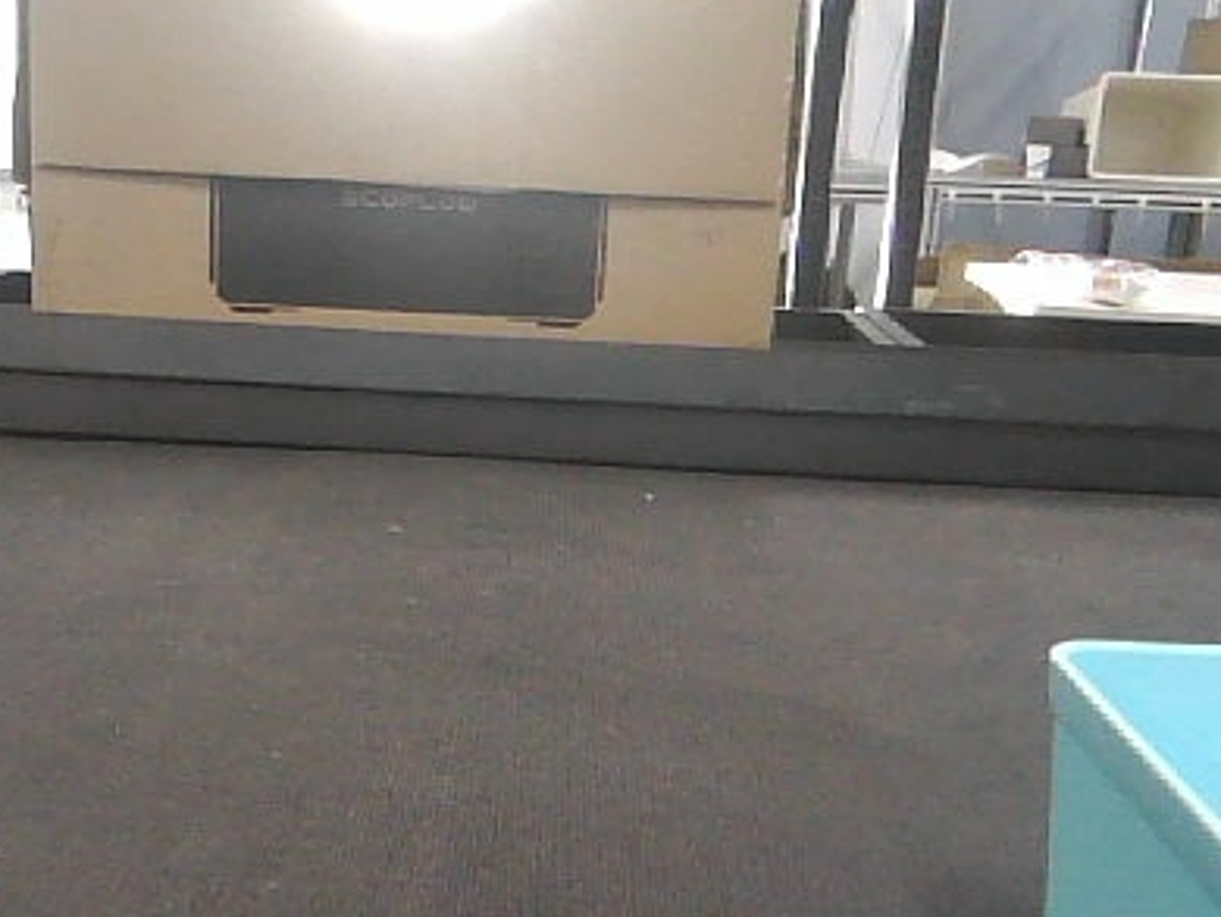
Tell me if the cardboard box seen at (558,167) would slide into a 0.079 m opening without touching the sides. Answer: no
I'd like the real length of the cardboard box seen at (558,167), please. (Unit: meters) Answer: Around 0.455 m, longest side.
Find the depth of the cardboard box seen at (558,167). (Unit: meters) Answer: I'd estimate 0.933 m.
